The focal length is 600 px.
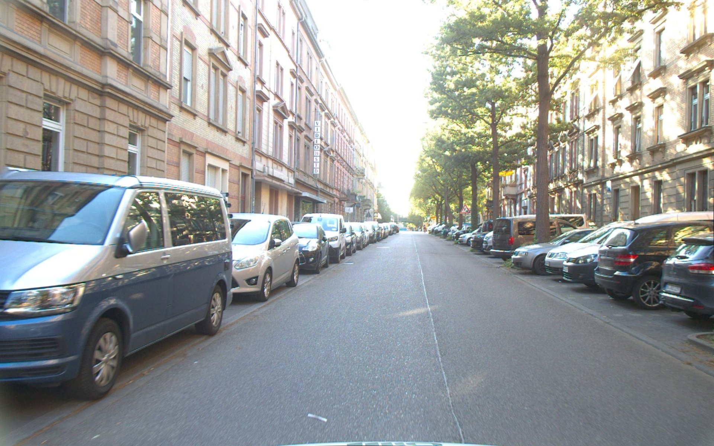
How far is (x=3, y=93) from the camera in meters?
12.0

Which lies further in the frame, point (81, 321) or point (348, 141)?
point (348, 141)

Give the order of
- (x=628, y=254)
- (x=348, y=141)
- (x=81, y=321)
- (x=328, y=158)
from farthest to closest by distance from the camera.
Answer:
1. (x=348, y=141)
2. (x=328, y=158)
3. (x=628, y=254)
4. (x=81, y=321)

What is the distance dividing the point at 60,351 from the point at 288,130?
3545 centimetres

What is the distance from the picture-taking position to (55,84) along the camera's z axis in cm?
1352

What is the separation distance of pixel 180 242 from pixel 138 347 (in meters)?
1.38

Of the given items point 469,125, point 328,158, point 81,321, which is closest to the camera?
point 81,321

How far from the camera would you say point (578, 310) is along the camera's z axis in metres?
11.3

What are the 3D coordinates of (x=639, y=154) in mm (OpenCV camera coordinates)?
(14369, -3235, 31144)

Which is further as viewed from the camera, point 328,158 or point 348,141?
point 348,141

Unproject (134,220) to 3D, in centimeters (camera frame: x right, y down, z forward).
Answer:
(-251, 2, 661)

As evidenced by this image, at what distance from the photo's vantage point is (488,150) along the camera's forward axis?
40.7 meters

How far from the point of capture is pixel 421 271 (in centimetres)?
1946

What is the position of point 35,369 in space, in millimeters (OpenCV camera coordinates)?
(-2446, 1070, 4489)

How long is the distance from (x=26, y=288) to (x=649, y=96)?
30.6 m

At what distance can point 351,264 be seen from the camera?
22489 millimetres

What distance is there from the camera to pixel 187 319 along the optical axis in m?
7.09

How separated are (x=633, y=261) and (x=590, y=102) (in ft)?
103

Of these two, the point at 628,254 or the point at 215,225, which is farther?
the point at 628,254

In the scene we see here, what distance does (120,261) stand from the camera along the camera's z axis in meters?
5.43

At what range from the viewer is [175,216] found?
681 centimetres

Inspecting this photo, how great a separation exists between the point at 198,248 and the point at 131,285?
174cm

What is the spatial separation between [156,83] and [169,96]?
58.8 inches
